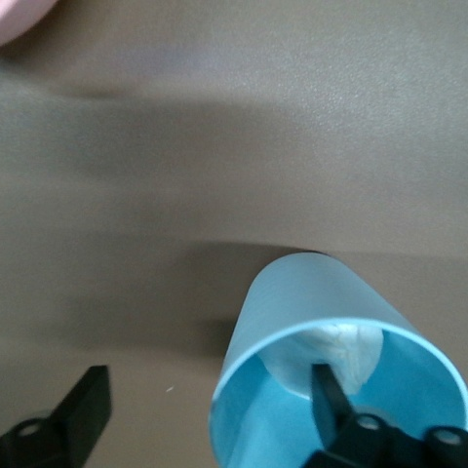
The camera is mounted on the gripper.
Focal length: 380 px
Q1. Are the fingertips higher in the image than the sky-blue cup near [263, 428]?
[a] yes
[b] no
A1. a

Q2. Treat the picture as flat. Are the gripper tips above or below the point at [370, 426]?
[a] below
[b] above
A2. b

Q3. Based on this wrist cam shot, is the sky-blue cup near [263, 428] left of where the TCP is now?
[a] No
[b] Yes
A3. a

